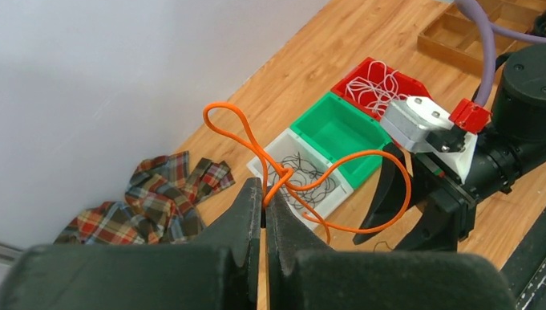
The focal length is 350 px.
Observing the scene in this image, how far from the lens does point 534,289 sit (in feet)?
1.753

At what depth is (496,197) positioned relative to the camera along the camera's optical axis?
0.614m

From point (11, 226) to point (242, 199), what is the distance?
0.799 meters

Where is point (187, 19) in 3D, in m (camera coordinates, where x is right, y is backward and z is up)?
(-0.186, -0.737, 0.293)

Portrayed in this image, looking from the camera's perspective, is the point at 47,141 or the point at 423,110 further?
the point at 47,141

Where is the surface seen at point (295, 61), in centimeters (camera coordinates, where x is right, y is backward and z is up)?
(6.0, -93.3, 25.3)

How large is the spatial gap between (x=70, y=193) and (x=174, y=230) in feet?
0.814

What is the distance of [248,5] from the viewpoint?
0.828 metres

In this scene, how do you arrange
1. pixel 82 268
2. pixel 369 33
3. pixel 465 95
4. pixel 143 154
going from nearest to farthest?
pixel 82 268 < pixel 465 95 < pixel 143 154 < pixel 369 33

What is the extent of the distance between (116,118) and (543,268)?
826 mm

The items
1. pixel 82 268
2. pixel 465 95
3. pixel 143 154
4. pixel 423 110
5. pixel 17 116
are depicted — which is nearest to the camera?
pixel 82 268

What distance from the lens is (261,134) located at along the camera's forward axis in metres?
0.844

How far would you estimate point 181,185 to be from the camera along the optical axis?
82.7cm

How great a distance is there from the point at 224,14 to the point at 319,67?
0.899 ft

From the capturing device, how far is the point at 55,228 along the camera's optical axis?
0.775 metres

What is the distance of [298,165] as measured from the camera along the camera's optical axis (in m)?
0.757

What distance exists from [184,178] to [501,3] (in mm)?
825

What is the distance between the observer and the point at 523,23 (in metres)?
0.748

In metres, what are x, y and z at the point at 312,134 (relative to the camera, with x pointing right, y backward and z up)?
(0.088, -0.783, 0.047)

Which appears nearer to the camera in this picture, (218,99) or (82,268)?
(82,268)

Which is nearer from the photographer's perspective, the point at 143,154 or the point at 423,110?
the point at 423,110

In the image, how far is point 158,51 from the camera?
73.0cm

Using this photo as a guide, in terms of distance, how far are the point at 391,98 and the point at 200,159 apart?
471mm
